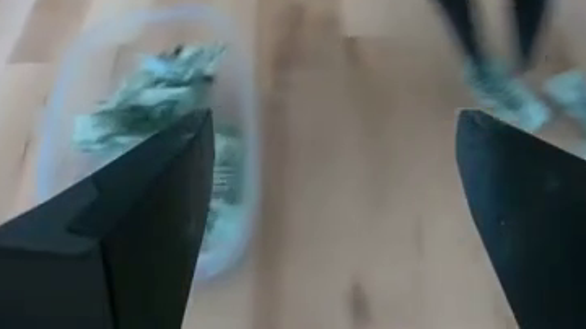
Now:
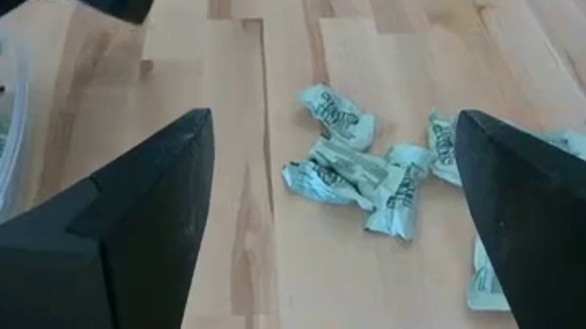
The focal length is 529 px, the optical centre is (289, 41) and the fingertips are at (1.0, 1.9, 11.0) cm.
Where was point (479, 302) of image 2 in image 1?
out of view
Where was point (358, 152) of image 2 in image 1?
out of view
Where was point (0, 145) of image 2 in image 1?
[232, 154]
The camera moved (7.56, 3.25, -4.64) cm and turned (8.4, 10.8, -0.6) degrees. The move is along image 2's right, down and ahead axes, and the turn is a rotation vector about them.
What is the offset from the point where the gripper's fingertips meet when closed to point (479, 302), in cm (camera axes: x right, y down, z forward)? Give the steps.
Same point in image 1: out of view, so can't triangulate
Depth: about 25.3 cm
Right of the camera: about 9.2 cm
Down from the camera: about 12.6 cm
From the fingertips = (right, down, depth) - fingertips = (9.2, 12.6, 25.3) - (1.0, 1.9, 11.0) = (8.2, 10.7, 14.3) cm
Would closing now pinch that exact spot? no
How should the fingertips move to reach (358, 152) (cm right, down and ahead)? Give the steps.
Same point in image 1: out of view, so can't triangulate
Depth: about 31.4 cm
Right of the camera = (x - centre x) * depth / focal length = (358 - 289) * 31.4 / 529 = 4.1 cm
Down from the camera = (y - centre y) * depth / focal length = (152 - 41) * 31.4 / 529 = 6.6 cm
From the fingertips = (right, down, depth) - fingertips = (4.1, 6.6, 31.4) - (1.0, 1.9, 11.0) = (3.1, 4.7, 20.4) cm
Would closing now pinch that exact spot? no
